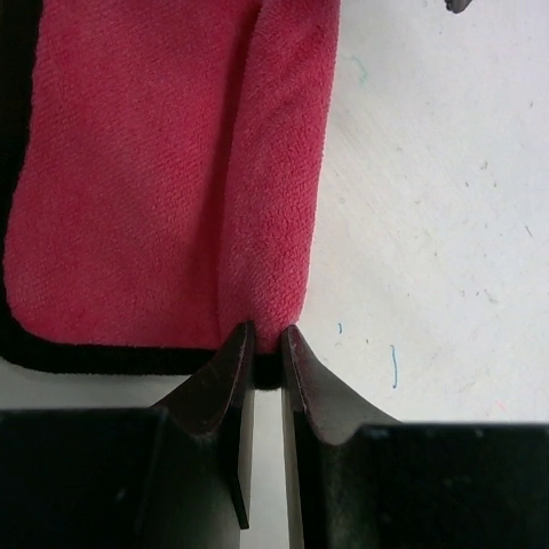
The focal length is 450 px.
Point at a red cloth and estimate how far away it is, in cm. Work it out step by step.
Location: (165, 205)
Edges: (27, 150), (316, 186)
Apparent span = √((316 − 27)² + (186 − 150)²) = 291 px
Real span ≈ 9.2 cm
Depth = focal length × real span ÷ apparent span = 450 × 9.2 ÷ 291 = 14.2 cm
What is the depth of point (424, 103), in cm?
24.0
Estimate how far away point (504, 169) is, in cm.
28.0
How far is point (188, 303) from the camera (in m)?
0.159
